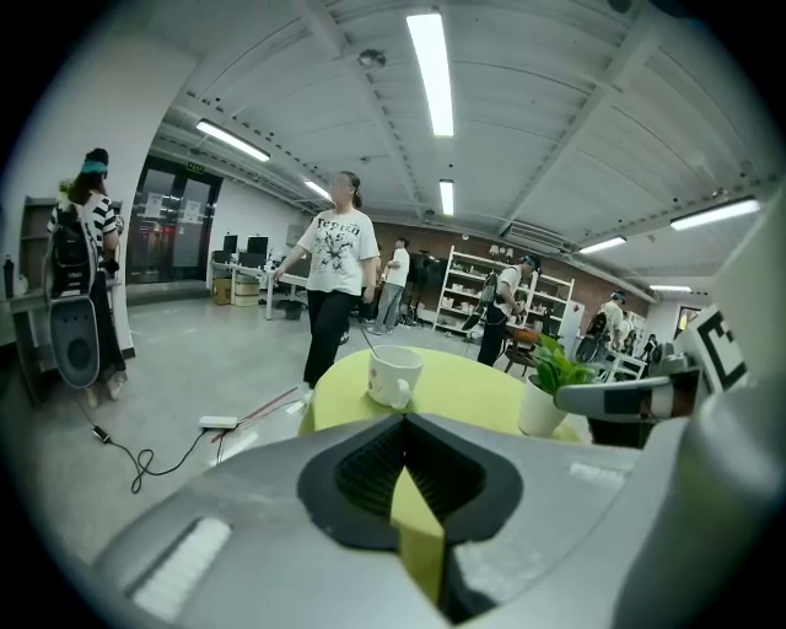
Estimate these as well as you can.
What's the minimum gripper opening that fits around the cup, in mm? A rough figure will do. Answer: 88 mm
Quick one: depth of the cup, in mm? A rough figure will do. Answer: 307 mm
